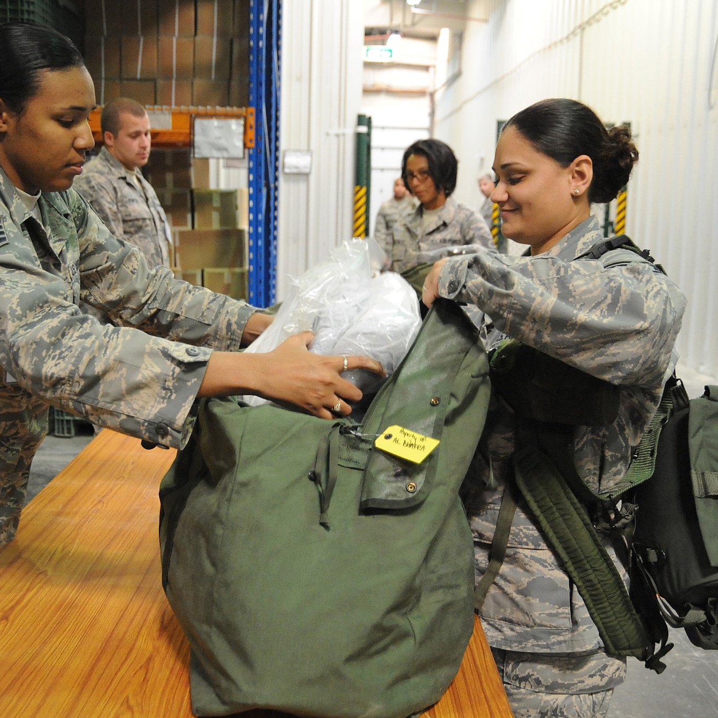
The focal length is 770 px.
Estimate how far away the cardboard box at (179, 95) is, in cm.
494.9
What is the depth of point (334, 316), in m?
1.36
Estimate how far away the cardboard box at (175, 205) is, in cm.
509.4
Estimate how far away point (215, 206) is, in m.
5.13
